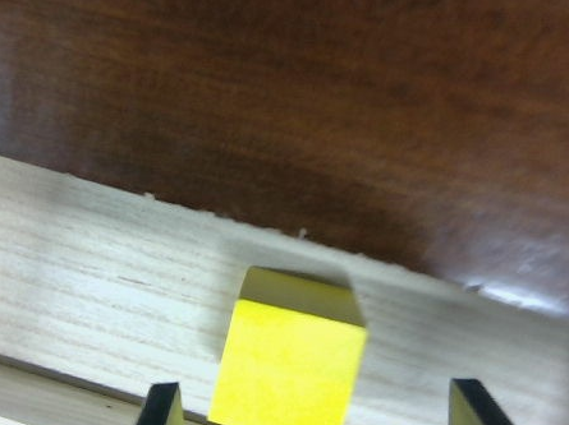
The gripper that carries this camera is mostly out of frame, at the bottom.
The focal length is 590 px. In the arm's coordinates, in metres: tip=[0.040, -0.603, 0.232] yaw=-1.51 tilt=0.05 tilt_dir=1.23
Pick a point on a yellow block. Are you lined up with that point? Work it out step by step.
Yellow block: pixel (288, 377)
Spot straight below the gripper: (307, 336)
Offset right in the picture ≈ -0.007 m
Offset up in the picture ≈ -0.016 m
Picture right, in the arm's axes = (cos(yaw), sin(yaw)) = (cos(-1.51), sin(-1.51)) = (0.061, -0.998)
Picture up, in the arm's axes = (-sin(yaw), cos(yaw)) = (0.998, 0.061)
Move = offset right × picture right + offset up × picture up = -0.007 × (0.061, -0.998) + (-0.016) × (0.998, 0.061) = (-0.016, 0.006) m
New position = tip + move = (0.040, -0.603) + (-0.016, 0.006) = (0.024, -0.597) m
Length of the move = √((-0.016)² + 0.006²) = 0.017 m
Lined up (within 0.02 m)? 0.017 < 0.02, so yes
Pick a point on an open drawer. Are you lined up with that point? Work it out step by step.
Open drawer: pixel (86, 281)
Spot straight below the gripper: (307, 336)
Offset right in the picture ≈ -0.099 m
Offset up in the picture ≈ 0.009 m
Picture right, in the arm's axes = (cos(yaw), sin(yaw)) = (cos(-1.51), sin(-1.51)) = (0.061, -0.998)
Picture up, in the arm's axes = (-sin(yaw), cos(yaw)) = (0.998, 0.061)
Move = offset right × picture right + offset up × picture up = -0.099 × (0.061, -0.998) + 0.009 × (0.998, 0.061) = (0.003, 0.099) m
New position = tip + move = (0.040, -0.603) + (0.003, 0.099) = (0.043, -0.504) m
Length of the move = √(0.003² + 0.099²) = 0.099 m
Lined up (within 0.02 m)? 0.099 ≥ 0.02, so no
